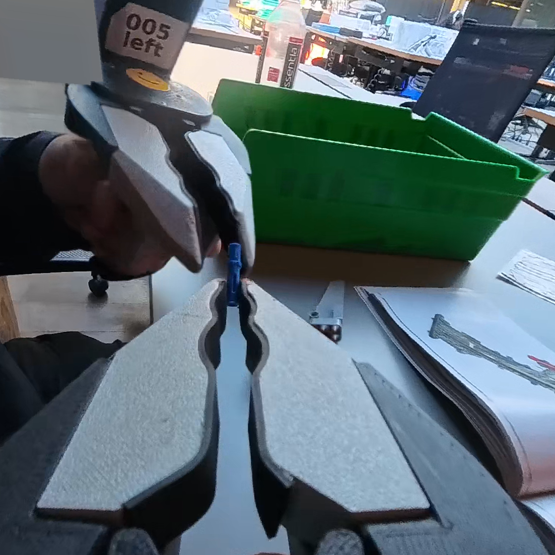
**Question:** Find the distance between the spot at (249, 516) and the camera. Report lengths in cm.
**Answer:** 17.2 centimetres

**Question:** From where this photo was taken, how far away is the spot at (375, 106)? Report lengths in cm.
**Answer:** 54.3 centimetres

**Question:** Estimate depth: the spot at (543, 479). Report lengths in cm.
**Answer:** 21.7 centimetres

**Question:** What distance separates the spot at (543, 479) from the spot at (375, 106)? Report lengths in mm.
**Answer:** 452 millimetres

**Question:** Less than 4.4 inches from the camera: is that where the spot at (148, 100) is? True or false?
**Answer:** false

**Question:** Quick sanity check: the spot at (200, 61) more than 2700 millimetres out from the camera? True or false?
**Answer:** false

